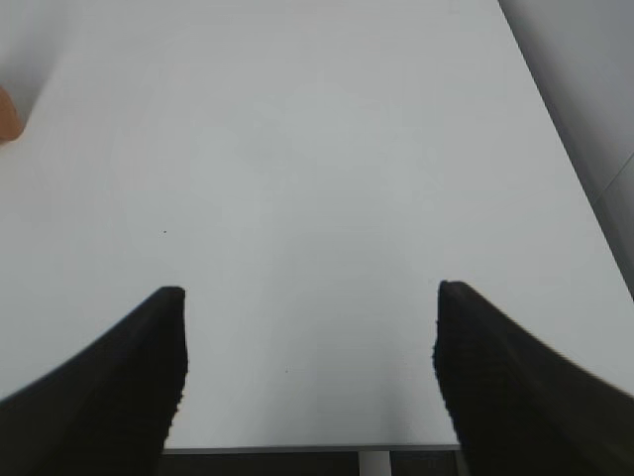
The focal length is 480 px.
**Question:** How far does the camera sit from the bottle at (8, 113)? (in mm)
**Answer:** about 439 mm

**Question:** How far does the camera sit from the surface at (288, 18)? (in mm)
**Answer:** about 599 mm

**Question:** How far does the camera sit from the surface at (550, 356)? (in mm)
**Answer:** about 86 mm

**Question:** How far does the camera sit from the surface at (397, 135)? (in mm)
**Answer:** about 485 mm

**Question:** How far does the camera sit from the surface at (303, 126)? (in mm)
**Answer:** about 485 mm

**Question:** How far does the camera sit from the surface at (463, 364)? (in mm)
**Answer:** about 103 mm

